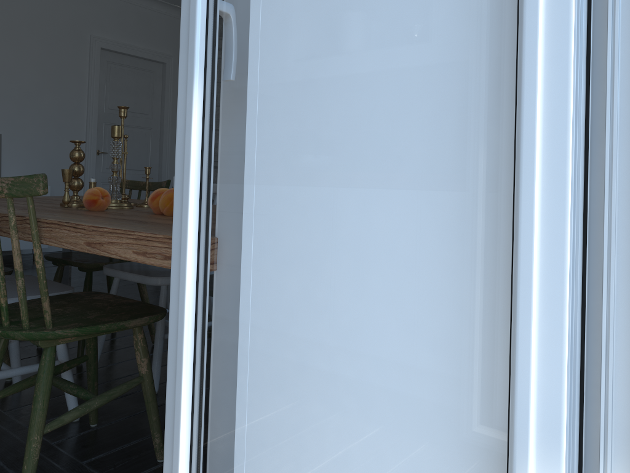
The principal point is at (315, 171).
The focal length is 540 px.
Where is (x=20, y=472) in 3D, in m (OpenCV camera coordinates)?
(-0.81, 0.83, 1.49)

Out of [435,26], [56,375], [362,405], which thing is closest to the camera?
[56,375]

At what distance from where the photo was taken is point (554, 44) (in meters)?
0.49

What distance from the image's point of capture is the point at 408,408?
50.1 ft

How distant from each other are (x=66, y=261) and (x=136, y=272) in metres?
0.48

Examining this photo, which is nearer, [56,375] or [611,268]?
[611,268]

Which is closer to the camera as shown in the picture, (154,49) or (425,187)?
(154,49)

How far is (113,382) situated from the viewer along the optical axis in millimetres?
2183

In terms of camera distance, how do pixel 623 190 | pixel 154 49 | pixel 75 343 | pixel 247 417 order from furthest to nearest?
pixel 247 417 → pixel 154 49 → pixel 75 343 → pixel 623 190

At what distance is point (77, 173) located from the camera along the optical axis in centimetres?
201

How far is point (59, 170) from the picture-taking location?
5998mm

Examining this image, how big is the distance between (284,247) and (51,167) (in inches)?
417

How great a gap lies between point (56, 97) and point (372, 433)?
12824 mm

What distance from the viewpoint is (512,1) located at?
1588 cm

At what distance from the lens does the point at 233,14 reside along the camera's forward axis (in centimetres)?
1519

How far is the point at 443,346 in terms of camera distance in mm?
15873

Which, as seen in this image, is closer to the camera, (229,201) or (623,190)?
(623,190)

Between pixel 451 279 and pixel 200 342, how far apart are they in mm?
10654

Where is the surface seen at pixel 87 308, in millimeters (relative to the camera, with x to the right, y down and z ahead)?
(-656, 395, 1564)

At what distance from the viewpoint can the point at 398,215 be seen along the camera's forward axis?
16.7m

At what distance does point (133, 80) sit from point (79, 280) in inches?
125

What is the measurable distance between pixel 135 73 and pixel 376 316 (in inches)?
457

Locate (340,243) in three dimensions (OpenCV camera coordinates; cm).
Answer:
(78, 218, 1649)
